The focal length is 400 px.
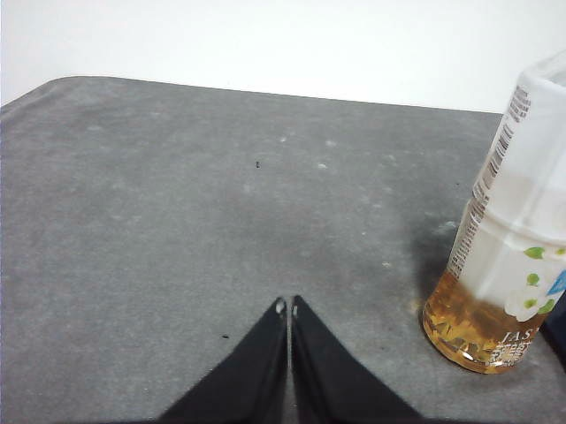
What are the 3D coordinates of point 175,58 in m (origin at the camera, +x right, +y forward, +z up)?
(-0.186, 0.658, 0.252)

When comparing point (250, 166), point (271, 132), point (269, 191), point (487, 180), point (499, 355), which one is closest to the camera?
point (487, 180)

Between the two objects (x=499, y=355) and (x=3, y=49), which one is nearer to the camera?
(x=499, y=355)

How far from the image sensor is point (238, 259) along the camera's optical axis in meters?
0.325

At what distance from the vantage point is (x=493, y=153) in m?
0.213

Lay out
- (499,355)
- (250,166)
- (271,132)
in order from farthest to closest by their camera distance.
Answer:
(271,132) > (250,166) > (499,355)

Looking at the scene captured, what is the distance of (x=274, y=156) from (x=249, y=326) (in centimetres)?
26.4

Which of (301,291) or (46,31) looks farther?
(46,31)

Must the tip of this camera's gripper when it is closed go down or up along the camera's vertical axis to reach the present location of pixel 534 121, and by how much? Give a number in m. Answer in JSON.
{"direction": "up", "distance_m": 0.072}

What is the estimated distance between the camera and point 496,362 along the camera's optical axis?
0.241 metres

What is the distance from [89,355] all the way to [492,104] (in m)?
0.729

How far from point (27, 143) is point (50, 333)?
0.302 metres

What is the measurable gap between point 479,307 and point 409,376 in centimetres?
6.0

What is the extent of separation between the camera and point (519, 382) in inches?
9.90

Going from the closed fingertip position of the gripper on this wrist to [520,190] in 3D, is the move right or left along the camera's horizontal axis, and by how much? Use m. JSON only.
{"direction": "right", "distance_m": 0.111}

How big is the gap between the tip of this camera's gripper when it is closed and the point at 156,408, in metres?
0.141

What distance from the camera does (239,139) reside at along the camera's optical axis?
20.59 inches

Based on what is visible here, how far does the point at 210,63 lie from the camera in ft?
2.172

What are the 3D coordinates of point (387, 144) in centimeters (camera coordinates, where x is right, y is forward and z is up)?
(13.6, 55.7, 9.5)

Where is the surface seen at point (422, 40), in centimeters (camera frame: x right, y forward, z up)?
(21.3, 65.0, 27.8)

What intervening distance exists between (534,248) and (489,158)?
0.172 feet

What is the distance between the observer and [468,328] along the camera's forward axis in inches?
9.59

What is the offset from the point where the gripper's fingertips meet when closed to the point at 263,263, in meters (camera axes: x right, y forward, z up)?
(-0.022, 0.201, -0.012)

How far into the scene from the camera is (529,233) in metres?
0.196

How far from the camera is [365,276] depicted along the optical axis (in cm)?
32.2

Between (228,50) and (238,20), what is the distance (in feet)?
0.157
